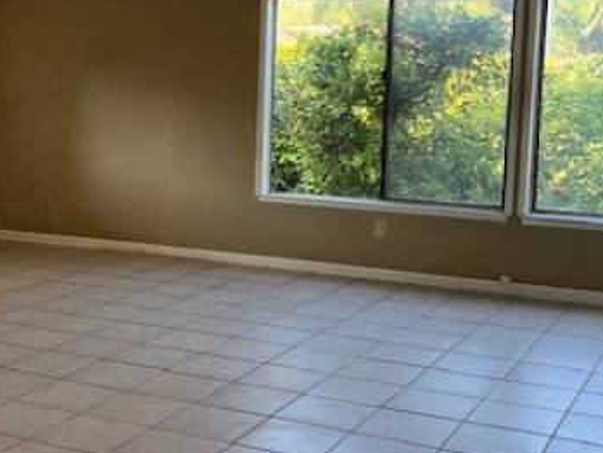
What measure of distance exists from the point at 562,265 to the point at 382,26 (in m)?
2.00

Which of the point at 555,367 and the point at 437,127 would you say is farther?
the point at 437,127

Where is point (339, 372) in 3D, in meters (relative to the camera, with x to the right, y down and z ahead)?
(0.17, 0.68, 4.47)

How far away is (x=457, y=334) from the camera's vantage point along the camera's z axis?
5.21 m

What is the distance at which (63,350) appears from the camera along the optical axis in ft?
15.1

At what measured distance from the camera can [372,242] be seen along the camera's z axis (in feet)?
21.5

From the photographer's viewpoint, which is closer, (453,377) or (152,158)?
(453,377)

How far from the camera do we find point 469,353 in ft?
15.9

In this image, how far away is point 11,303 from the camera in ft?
17.9

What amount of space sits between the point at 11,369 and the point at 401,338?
206 cm

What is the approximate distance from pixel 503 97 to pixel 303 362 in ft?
8.42

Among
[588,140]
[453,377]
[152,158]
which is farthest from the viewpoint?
[152,158]

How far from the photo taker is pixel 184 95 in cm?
695

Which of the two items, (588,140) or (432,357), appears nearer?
(432,357)

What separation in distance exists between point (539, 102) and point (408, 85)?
2.92ft

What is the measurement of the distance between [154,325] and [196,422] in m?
1.46

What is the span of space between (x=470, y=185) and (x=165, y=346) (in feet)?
8.46

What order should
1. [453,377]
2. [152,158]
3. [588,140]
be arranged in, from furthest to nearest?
1. [152,158]
2. [588,140]
3. [453,377]

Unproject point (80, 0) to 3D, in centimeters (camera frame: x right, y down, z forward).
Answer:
(-176, -179, 714)

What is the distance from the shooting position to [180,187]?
705 cm

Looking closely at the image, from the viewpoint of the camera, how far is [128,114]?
713cm

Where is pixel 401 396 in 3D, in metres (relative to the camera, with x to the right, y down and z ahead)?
(0.43, 0.74, 4.17)

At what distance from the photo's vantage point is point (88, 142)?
7.30 metres
